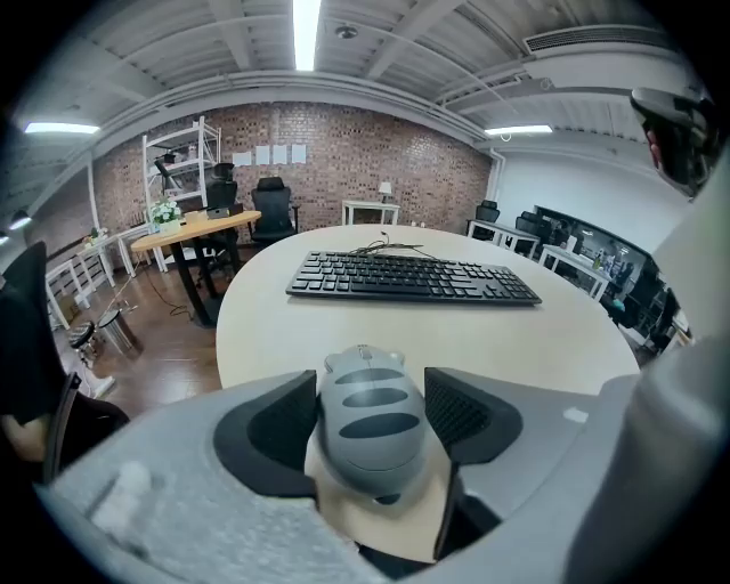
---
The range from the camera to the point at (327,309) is 0.2 meters.
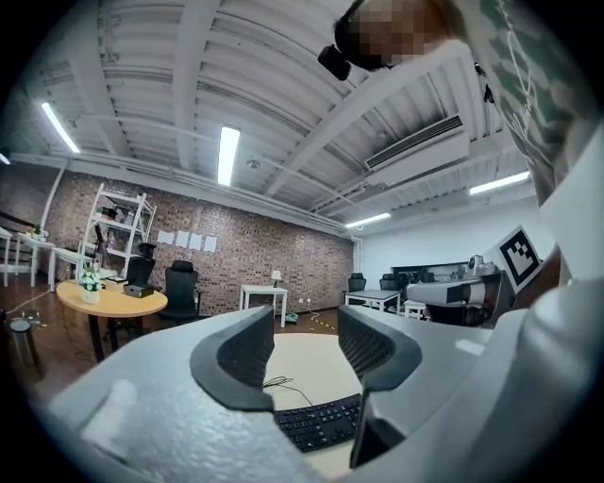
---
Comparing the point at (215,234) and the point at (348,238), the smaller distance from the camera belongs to the point at (215,234).
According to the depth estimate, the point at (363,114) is 1.3 meters from the camera.
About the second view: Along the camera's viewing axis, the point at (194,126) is 1.4 meters out.
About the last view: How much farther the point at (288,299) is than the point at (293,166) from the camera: 1.3 meters.
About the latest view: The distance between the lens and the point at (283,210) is 3.4 meters.
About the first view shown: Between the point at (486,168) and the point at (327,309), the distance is 5.3 meters.
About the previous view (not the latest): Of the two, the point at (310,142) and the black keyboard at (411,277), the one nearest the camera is the black keyboard at (411,277).
